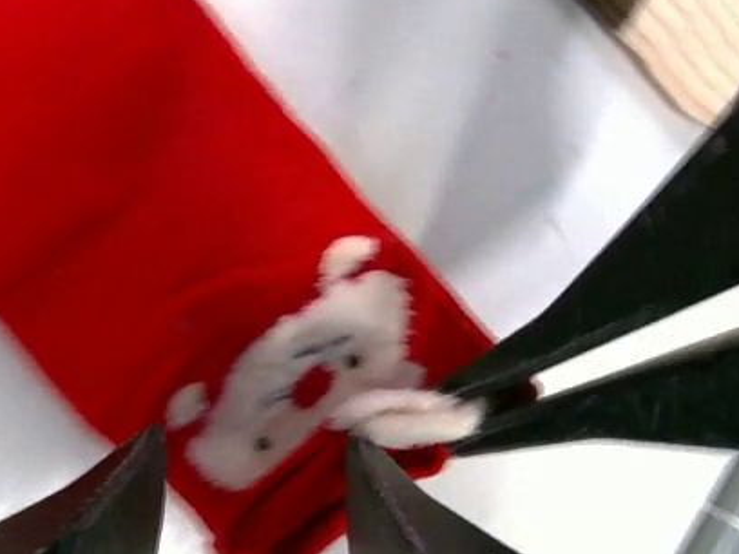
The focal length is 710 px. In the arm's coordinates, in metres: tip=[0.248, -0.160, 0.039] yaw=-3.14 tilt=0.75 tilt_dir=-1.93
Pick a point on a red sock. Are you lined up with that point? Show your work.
Red sock: at (31, 93)
Going straight down, the gripper lands at: (228, 429)
Error right in the picture ~ -0.041 m
Error up in the picture ~ 0.074 m
Picture right, in the arm's axes = (cos(yaw), sin(yaw)) = (cos(-3.14), sin(-3.14)) = (-1.000, -0.002)
Picture up, in the arm's axes = (-sin(yaw), cos(yaw)) = (0.002, -1.000)
Move = error right * picture right + error up * picture up = -0.041 * (-1.000, -0.002) + 0.074 * (0.002, -1.000) = (0.041, -0.074) m
Target = tip + move = (0.248, -0.160) + (0.041, -0.074) = (0.289, -0.234) m
Distance to move = sqrt(0.041**2 + (-0.074)**2) = 0.085 m
Lined up (within 0.02 m)? 0.085 >= 0.02, so no
